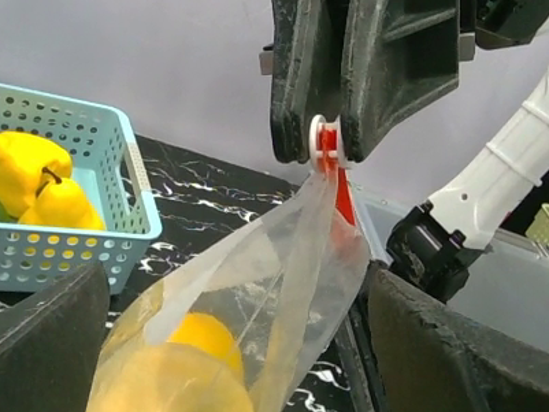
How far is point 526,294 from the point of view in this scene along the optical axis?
86.9 cm

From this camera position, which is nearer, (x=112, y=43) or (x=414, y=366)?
(x=414, y=366)

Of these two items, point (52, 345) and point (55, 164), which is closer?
point (52, 345)

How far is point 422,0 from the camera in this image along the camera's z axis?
6.93 inches

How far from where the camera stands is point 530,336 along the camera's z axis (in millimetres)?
775

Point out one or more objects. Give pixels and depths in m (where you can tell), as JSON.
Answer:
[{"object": "bag", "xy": [285, 273]}, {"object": "slider", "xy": [323, 141], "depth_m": 0.136}]

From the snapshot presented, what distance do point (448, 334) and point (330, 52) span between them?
0.10 m

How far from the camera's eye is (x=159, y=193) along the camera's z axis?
63.5cm

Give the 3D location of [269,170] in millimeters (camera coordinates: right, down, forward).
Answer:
(-9, -55, 831)

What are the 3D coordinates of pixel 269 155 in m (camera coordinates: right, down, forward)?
(-0.009, -0.076, 0.817)

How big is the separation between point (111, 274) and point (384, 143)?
1.715 ft

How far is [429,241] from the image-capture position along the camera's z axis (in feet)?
1.83

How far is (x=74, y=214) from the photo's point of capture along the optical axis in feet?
1.41

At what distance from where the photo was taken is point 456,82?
0.596 feet

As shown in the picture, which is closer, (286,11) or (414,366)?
(414,366)

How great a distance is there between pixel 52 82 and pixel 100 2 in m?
0.13

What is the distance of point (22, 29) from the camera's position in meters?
0.67

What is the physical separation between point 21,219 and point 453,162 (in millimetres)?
669
